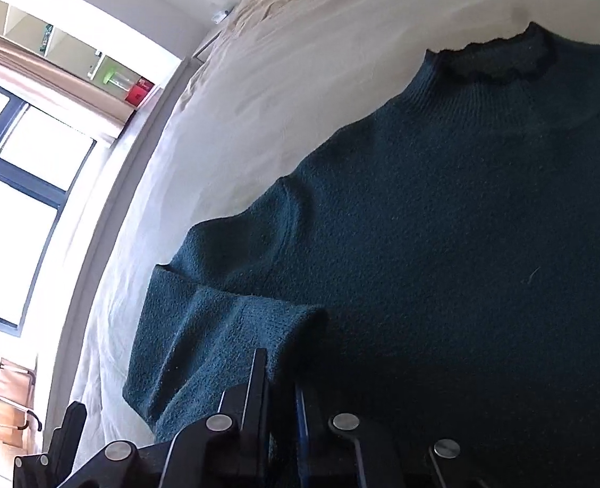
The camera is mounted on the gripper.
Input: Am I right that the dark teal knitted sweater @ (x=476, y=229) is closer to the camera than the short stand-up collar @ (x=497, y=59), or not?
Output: yes
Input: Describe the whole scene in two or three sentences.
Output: A dark teal knitted sweater is spread out on a pale sheet, with one sleeve folded over towards its body. Black gripper parts with round silver fasteners reach in from the bottom edge. A bright window with a dark frame is on the left, and shelves holding a few small items are at the top left.
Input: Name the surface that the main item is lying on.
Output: A bed with a pale beige sheet
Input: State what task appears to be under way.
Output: A robot gripper seems to be folding the sleeve of a sweater.
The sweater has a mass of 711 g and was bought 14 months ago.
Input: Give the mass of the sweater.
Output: 711 g
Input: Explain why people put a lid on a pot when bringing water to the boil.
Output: A lid traps heat and steam, so the water boils sooner and less energy is used.
